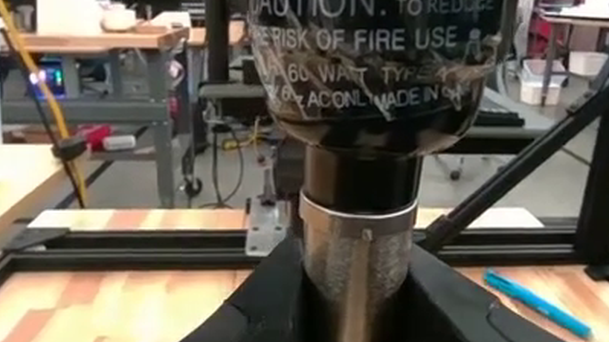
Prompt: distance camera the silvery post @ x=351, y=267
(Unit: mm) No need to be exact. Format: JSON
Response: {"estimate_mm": 82}

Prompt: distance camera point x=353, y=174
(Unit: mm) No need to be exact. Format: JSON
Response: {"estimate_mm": 79}

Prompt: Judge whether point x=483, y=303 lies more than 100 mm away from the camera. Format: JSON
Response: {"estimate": false}

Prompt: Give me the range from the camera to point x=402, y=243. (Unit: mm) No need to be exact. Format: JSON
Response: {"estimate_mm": 84}

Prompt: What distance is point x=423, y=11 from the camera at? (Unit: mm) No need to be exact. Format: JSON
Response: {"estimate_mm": 67}

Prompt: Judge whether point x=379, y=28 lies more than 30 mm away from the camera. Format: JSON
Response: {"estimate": true}

